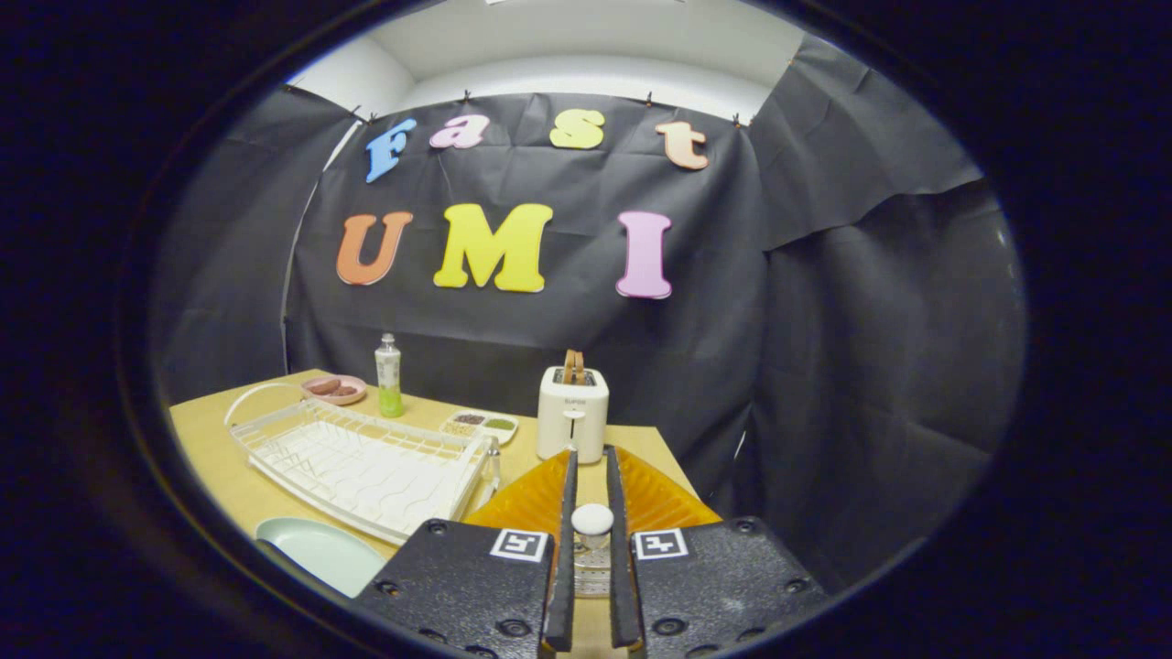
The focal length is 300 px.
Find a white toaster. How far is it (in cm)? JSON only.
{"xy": [571, 404], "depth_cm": 47.5}
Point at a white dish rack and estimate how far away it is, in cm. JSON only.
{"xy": [385, 472], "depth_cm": 31.2}
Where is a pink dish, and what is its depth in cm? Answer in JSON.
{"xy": [348, 381], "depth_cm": 63.6}
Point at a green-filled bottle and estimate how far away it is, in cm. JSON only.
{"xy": [388, 355], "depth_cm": 53.8}
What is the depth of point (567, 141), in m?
0.818
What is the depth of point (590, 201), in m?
0.842
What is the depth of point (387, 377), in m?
0.541
